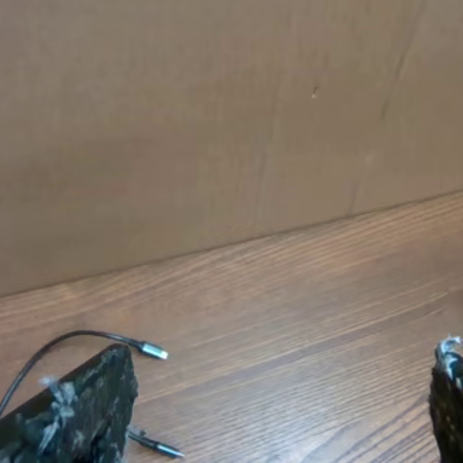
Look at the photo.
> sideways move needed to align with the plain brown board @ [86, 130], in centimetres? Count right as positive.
-17.9
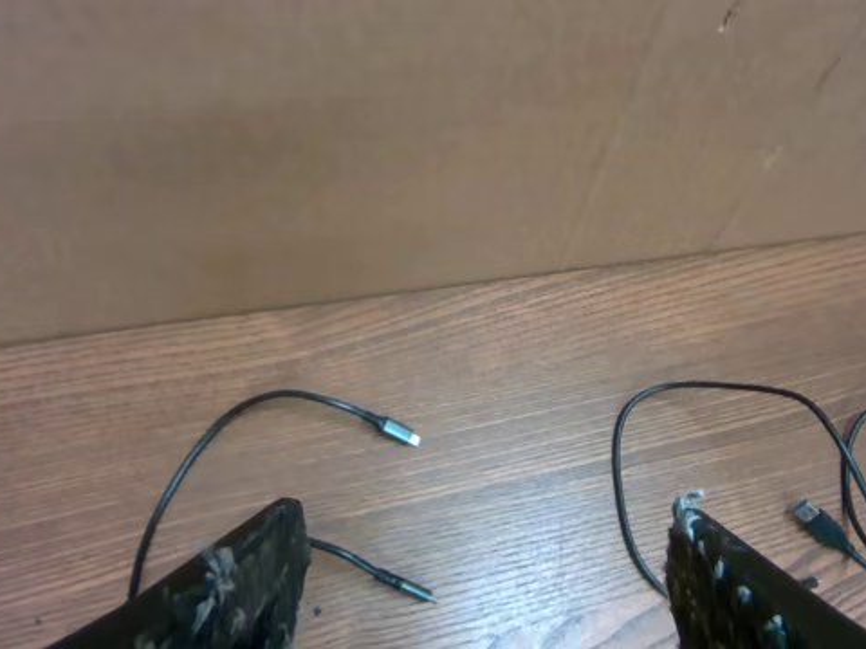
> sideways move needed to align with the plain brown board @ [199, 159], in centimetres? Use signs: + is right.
-16.2
